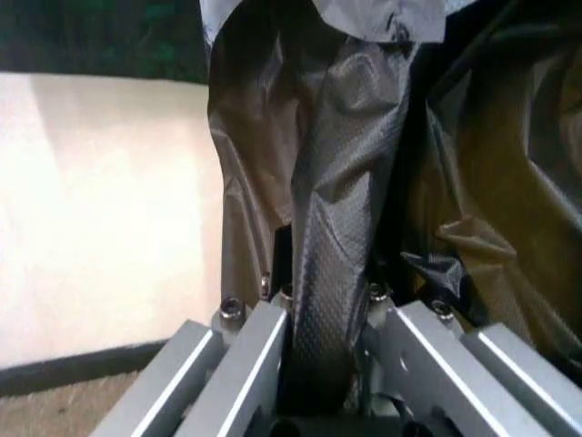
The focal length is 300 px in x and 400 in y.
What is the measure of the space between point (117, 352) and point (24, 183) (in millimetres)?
260

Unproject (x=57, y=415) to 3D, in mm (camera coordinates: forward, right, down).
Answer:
(444, -352, 223)

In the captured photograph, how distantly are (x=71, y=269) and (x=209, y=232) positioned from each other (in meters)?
0.174

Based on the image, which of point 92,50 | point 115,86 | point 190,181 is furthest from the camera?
point 190,181

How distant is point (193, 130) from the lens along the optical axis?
1.068 ft

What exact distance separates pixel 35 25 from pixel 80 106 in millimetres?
84

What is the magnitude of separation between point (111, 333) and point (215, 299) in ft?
0.531

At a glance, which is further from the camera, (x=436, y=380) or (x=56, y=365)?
(x=56, y=365)

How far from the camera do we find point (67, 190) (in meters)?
0.315

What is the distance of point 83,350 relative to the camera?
0.451 m

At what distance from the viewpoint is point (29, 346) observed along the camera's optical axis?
0.413 m

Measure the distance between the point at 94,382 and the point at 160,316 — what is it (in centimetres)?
14.7

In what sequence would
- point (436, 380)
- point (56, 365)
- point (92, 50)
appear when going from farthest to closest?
point (56, 365)
point (92, 50)
point (436, 380)

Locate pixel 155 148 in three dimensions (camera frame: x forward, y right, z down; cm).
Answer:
(32.2, -14.6, -5.9)

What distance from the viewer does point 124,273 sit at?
0.399 metres

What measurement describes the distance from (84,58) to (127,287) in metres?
0.262

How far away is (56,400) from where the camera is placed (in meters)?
0.454

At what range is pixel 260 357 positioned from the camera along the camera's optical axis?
7.3cm

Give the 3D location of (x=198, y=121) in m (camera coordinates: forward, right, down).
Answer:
(0.322, -0.099, -0.081)

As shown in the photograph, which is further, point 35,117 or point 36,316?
point 36,316

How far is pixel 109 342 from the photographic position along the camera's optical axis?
1.511 feet

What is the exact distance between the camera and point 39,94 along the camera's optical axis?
0.867 feet

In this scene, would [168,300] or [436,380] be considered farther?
[168,300]
